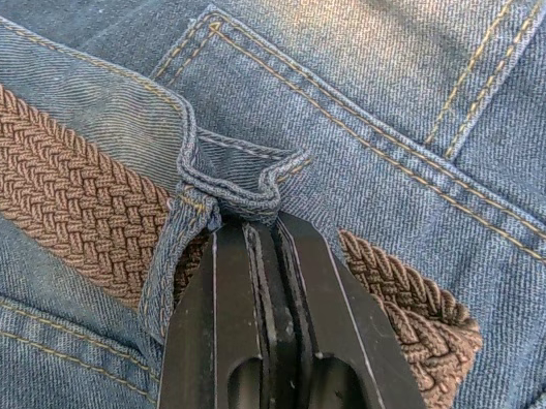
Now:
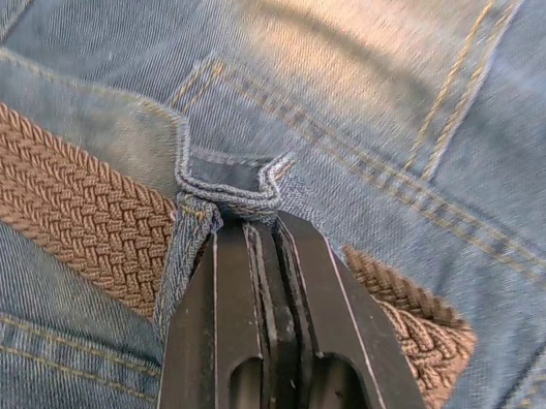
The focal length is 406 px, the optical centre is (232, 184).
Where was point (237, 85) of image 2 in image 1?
[237, 43]
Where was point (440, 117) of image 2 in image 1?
[474, 80]
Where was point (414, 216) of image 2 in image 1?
[432, 200]
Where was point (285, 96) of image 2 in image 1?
[291, 57]
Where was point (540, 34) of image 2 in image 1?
out of view
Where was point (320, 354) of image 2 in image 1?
on the gripper
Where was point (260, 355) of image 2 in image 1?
on the gripper
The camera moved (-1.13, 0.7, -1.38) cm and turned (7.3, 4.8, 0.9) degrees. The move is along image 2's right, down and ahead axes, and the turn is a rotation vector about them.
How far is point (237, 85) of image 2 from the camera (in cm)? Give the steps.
In image 1: (237, 43)
Lens distortion: small
Corrected for the turn = (237, 43) rotated by (-7.3, -4.8, -0.9) degrees = (202, 99)
Disparity in x = 202 − 237 = -35 px
Pixels from centre = 202 − 232 = -30 px
Depth = (focal length × move right − pixels from centre × move ahead) ÷ disparity = (406 × (-1.13) − (-30) × (-1.38)) ÷ (-35) = (-458.78 − 41.4) ÷ (-35) = -500.18 ÷ (-35) = 14.3 cm
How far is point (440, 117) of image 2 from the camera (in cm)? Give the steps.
In image 1: (474, 80)
Lens distortion: small
Corrected for the turn = (474, 80) rotated by (-7.3, -4.8, -0.9) degrees = (424, 134)
Disparity in y = 134 − 117 = 17 px
Pixels from centre = 134 − 184 = -50 px
Depth = (focal length × move down − pixels from centre × move ahead) ÷ disparity = (406 × 0.7 − (-50) × (-1.38)) ÷ 17 = (284.2 − 69) ÷ 17 = 215.2 ÷ 17 = 12.7 cm
